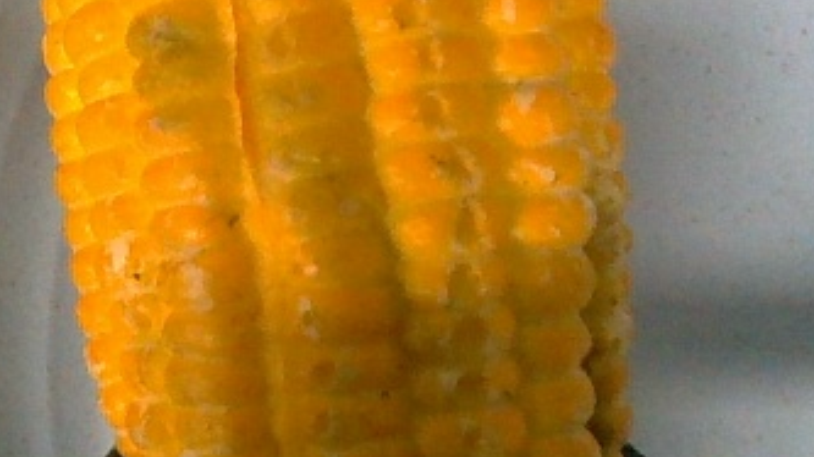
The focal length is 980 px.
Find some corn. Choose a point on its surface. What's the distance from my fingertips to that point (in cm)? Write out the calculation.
Where the fingertips would meet: at (358, 411), depth ≈ 10.0 cm
Corn: at (338, 142), depth ≈ 6.7 cm
Forward = object depth - fingertip depth = 6.7 - 10.0 = -3.3 cm
Right of the fingertips ≈ -0.4 cm
Down from the fingertips ≈ -2.6 cm
Total distance = sqrt(forward^2 + right^2 + down^2) = sqrt((-3.3)^2 + (-0.4)^2 + (-2.6)^2) = 4.2 cm
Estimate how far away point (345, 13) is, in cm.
6.7
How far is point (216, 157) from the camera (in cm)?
6.8
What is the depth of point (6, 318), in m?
0.113
